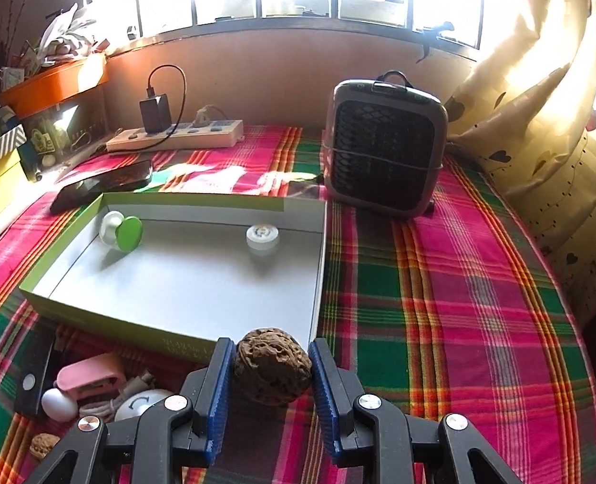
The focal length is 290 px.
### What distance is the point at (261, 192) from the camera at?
roughly 0.333 m

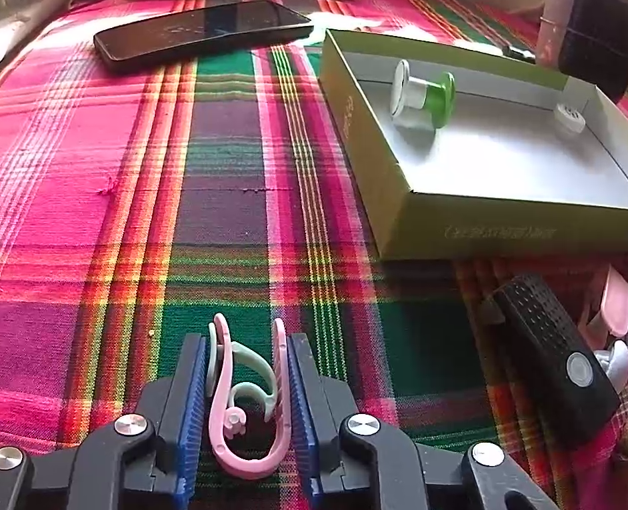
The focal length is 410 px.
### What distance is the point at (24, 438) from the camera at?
roughly 0.095 m

